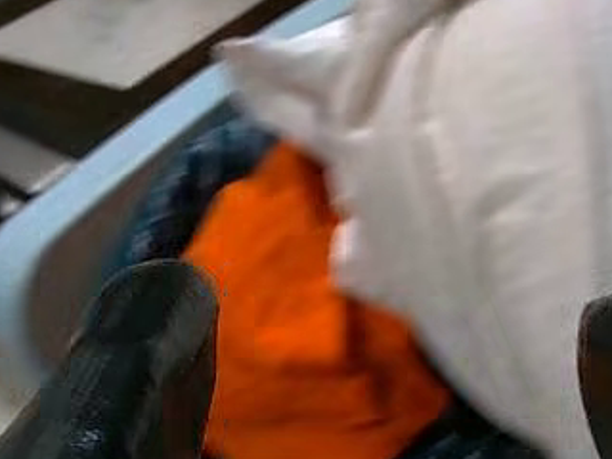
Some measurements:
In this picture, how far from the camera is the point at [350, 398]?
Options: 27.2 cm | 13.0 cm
27.2 cm
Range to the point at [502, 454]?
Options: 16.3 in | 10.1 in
10.1 in
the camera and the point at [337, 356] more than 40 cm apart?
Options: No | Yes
No
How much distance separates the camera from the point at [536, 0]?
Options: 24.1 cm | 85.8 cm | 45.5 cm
24.1 cm
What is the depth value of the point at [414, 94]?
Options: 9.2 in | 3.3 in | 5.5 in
9.2 in
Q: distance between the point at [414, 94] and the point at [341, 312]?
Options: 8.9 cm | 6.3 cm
8.9 cm
